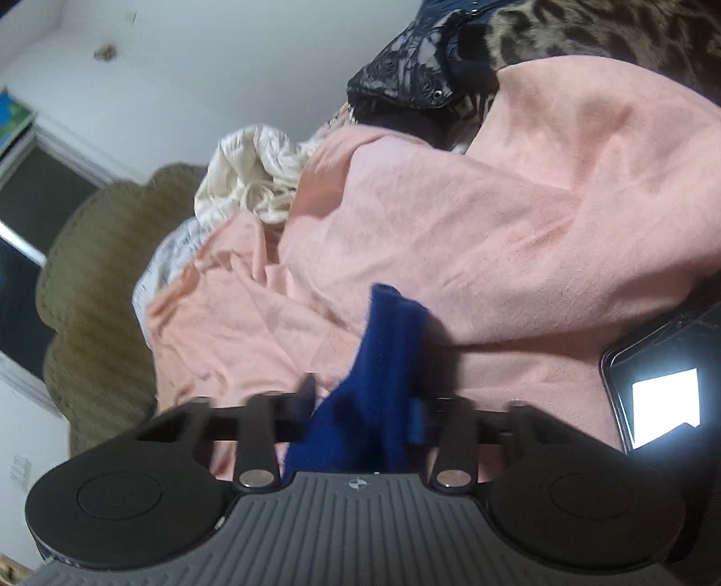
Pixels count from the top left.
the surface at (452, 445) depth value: 0.070 metres
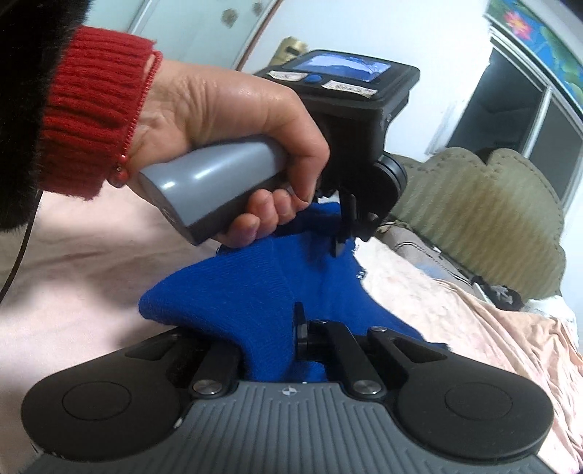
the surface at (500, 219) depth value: 1.182 metres
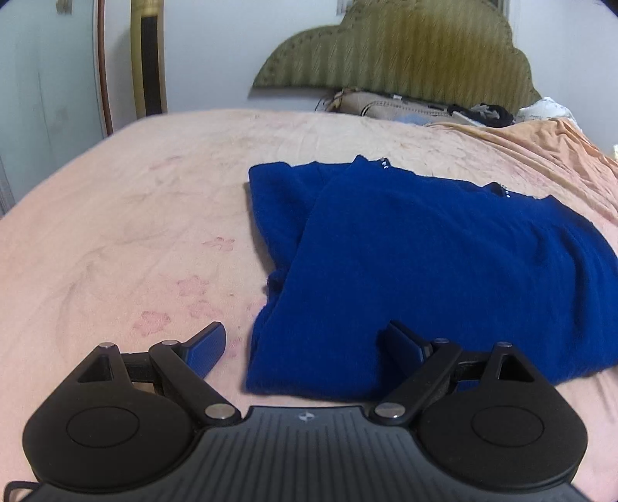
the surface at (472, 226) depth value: 0.238 metres
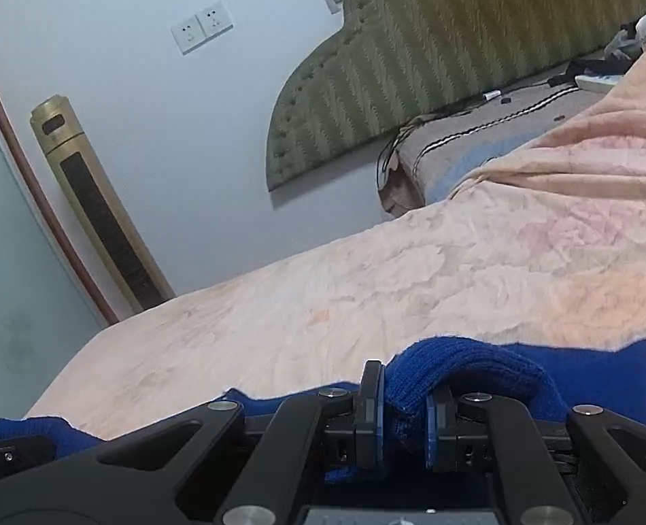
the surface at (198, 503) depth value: 0.068 metres
